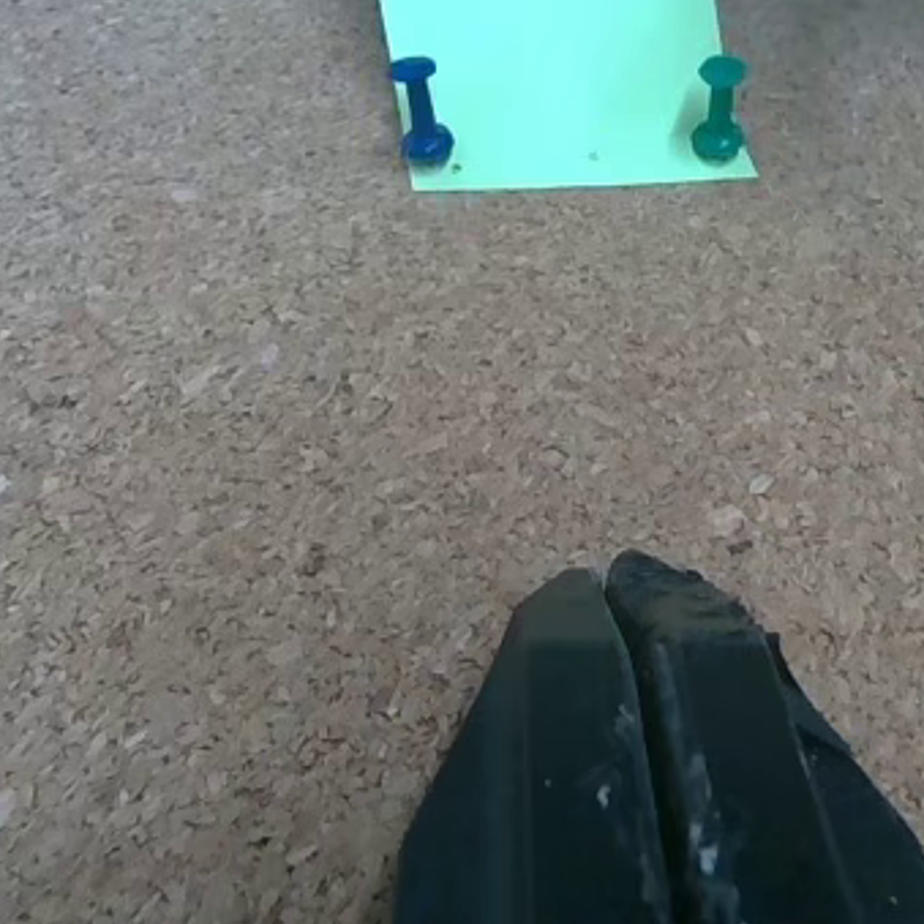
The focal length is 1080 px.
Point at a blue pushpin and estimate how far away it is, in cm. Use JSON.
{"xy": [423, 110], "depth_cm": 15.1}
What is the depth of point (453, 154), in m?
0.158
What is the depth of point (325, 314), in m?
0.134
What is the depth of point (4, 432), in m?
0.118
